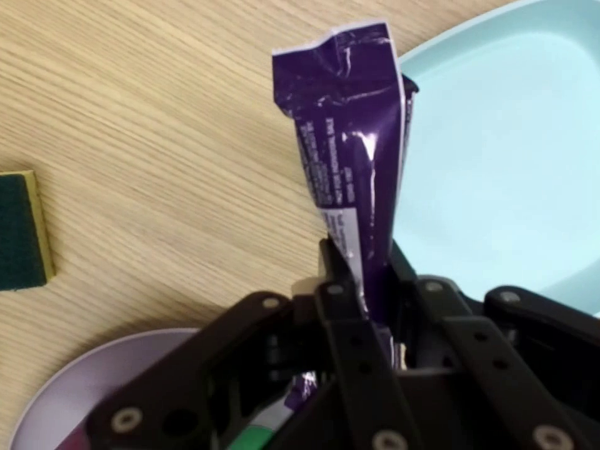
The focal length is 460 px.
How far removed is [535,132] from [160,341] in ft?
0.866

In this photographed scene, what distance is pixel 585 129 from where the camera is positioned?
0.918 feet

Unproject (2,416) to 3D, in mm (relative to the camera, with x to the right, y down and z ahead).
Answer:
(-207, 134, 308)

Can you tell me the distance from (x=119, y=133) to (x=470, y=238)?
0.735 ft

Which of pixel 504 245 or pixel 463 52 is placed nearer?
pixel 463 52

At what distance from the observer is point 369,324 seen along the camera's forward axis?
0.351ft

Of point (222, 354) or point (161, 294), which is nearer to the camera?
point (222, 354)

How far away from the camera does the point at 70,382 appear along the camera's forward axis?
297 millimetres

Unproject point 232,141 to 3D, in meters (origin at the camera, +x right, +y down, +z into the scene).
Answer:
(-0.041, -0.050, 0.271)

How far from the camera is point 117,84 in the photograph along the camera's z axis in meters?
0.259

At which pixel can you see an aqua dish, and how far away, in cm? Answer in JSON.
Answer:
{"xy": [522, 157], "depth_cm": 28.2}

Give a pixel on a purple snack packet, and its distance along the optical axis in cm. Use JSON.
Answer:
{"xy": [350, 125], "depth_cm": 13.2}

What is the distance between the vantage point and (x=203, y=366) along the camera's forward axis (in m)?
0.096

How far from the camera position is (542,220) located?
0.292 m

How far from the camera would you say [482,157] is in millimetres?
281

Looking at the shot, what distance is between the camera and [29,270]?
26.6 cm

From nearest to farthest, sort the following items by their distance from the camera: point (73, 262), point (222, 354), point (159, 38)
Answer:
1. point (222, 354)
2. point (159, 38)
3. point (73, 262)

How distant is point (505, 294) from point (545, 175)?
0.191 m

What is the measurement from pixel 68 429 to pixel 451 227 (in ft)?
0.952
